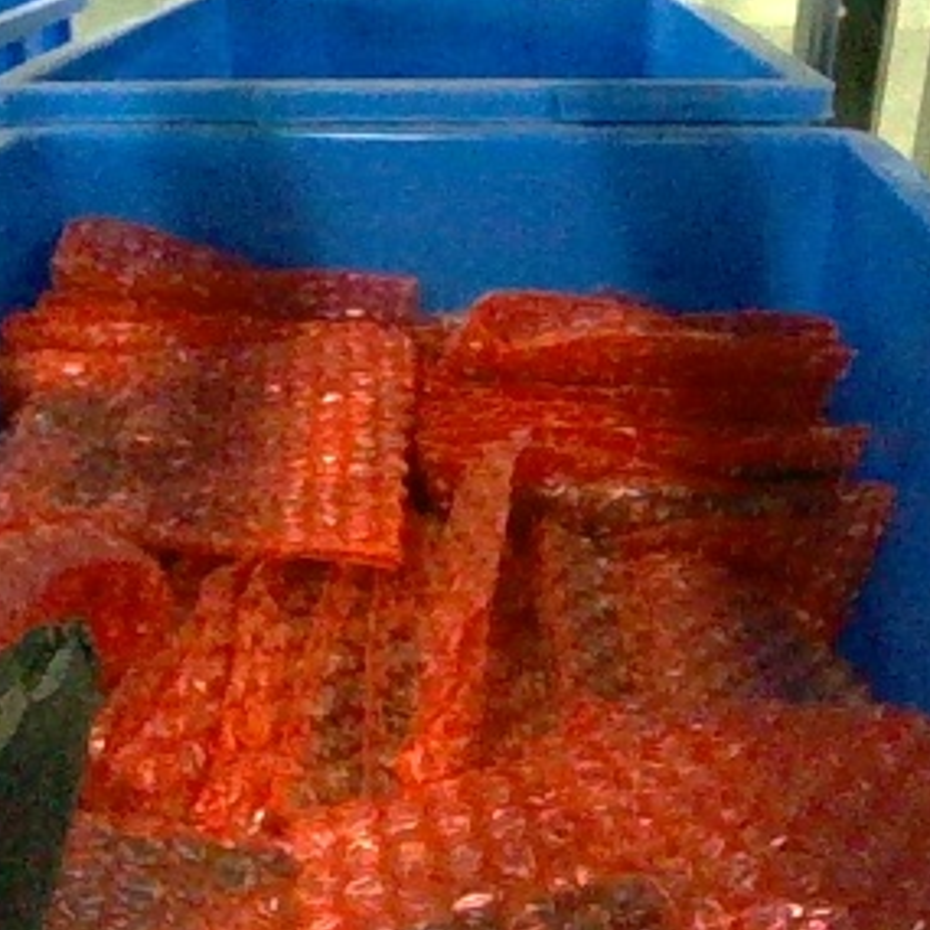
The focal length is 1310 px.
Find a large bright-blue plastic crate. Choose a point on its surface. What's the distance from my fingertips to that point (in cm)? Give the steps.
Where the fingertips would meet: at (608, 662), depth ≈ 10.1 cm
Large bright-blue plastic crate: at (605, 27), depth ≈ 95.6 cm
Forward = object depth - fingertip depth = 95.6 - 10.1 = 85.5 cm
Right of the fingertips ≈ 7.4 cm
Down from the fingertips ≈ -27.0 cm
Straight-line distance = sqrt(forward^2 + right^2 + down^2) = sqrt(85.5^2 + 7.4^2 + (-27.0)^2) = 90.0 cm
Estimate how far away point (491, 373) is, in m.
0.441
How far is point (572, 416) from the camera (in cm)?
42.6
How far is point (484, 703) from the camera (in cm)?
32.1
